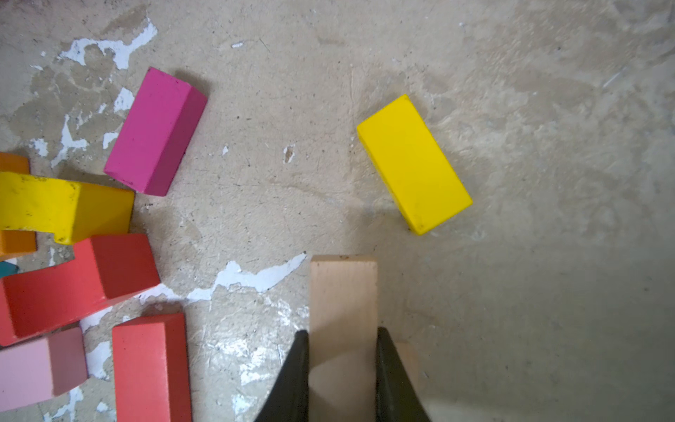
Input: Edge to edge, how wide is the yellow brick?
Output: About 3.0 cm across.
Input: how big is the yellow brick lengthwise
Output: Maybe 5.7 cm.
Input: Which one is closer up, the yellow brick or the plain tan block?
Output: The plain tan block is in front.
